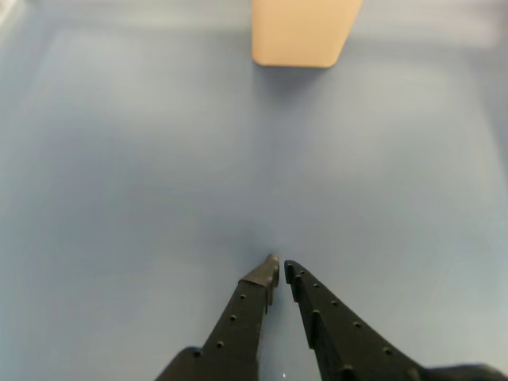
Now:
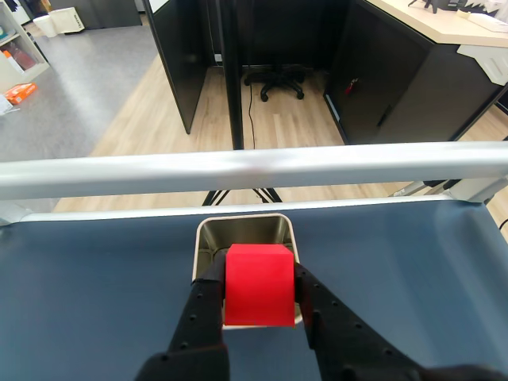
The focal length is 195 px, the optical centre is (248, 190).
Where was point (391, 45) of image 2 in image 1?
out of view
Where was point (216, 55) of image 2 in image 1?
out of view
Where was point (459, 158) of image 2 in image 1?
out of view
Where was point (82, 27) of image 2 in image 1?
out of view
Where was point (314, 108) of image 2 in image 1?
out of view
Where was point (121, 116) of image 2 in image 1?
out of view
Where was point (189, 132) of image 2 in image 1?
out of view
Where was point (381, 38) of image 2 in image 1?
out of view
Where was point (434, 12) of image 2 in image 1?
out of view
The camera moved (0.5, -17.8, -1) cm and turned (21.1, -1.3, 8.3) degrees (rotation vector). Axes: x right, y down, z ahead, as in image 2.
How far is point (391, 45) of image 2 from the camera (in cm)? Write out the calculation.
In image 1: out of view, so can't triangulate
Estimated depth ≈ 96.2 cm
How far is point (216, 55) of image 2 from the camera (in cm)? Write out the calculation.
In image 1: out of view, so can't triangulate
Estimated depth ≈ 214.0 cm
